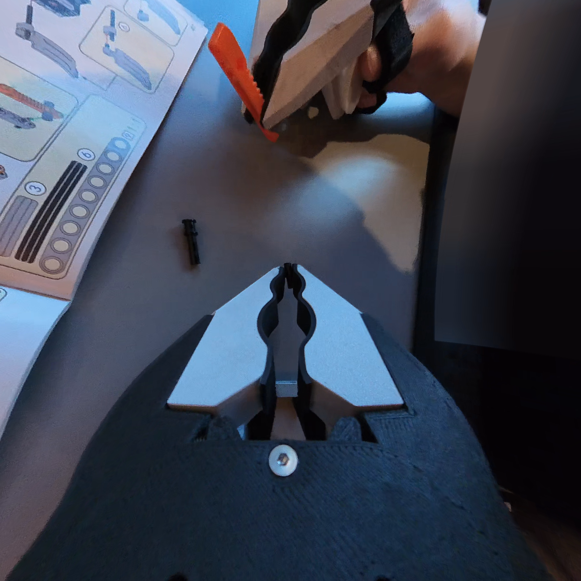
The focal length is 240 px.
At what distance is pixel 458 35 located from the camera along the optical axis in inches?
6.69

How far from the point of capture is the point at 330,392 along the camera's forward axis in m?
0.067

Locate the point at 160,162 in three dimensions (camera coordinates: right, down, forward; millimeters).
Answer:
(-70, -69, 132)

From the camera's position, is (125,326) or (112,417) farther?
(125,326)

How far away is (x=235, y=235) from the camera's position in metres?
0.148

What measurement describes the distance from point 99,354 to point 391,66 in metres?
0.210

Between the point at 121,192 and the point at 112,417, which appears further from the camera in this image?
the point at 121,192

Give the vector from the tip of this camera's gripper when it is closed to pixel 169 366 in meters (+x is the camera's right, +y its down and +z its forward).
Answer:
(-0.037, 0.038, -0.078)

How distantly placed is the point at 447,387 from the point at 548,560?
18.5 centimetres

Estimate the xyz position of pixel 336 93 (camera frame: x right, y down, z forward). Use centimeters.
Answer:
(2.6, -11.2, 13.9)

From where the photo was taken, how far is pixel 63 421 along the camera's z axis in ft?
0.329

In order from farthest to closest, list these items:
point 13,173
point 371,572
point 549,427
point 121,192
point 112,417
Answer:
1. point 549,427
2. point 121,192
3. point 13,173
4. point 112,417
5. point 371,572

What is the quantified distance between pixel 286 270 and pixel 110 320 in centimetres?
8.8

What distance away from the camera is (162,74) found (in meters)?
0.137

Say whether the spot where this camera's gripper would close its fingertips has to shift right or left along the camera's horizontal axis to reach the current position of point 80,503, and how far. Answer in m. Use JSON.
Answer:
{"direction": "left", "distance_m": 0.041}

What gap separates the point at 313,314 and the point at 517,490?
0.917ft

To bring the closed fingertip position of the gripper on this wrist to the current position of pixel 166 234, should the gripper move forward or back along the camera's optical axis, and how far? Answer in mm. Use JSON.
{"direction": "back", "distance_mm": 24}

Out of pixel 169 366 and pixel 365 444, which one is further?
pixel 169 366

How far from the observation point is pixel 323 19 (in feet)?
0.358

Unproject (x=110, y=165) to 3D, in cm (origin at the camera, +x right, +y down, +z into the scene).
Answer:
(-8.4, -5.8, 11.4)

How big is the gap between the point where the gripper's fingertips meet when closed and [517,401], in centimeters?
24.8

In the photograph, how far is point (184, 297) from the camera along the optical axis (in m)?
0.129

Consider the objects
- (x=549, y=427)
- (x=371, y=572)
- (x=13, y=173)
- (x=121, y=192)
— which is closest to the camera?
(x=371, y=572)

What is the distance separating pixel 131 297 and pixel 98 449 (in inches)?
3.05

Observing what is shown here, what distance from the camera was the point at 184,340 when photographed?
84 mm

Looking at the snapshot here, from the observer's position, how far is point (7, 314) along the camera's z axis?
8.9 cm

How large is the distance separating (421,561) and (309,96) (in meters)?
0.161
